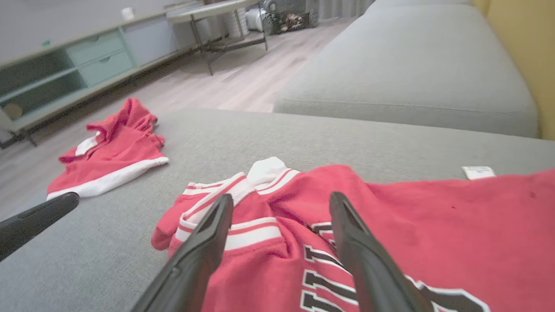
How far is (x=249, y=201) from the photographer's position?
197 mm

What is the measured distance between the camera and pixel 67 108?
203.3cm

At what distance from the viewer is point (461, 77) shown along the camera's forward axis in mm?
503

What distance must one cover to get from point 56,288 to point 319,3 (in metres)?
3.580

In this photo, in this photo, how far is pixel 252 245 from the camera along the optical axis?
168 mm

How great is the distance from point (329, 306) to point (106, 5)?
2905mm

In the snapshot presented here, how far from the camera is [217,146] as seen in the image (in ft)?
1.262

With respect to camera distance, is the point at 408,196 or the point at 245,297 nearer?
the point at 245,297

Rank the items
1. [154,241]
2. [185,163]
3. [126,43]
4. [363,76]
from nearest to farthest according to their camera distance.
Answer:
1. [154,241]
2. [185,163]
3. [363,76]
4. [126,43]

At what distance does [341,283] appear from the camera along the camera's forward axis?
154 mm

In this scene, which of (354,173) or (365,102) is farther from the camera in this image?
(365,102)

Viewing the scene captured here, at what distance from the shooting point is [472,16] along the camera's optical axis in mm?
919

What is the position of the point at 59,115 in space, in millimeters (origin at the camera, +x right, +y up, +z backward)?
(-1817, 339, -1996)

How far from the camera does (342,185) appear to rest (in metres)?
0.213

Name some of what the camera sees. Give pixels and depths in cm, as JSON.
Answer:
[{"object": "thin-legged table", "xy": [214, 11], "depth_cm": 195.2}, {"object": "long low sideboard", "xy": [63, 65], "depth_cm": 177.4}]

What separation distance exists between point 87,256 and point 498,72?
78.9cm

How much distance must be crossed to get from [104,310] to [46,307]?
3.13 inches

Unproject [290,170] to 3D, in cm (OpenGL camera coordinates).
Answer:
(1.4, -1.7, -26.7)
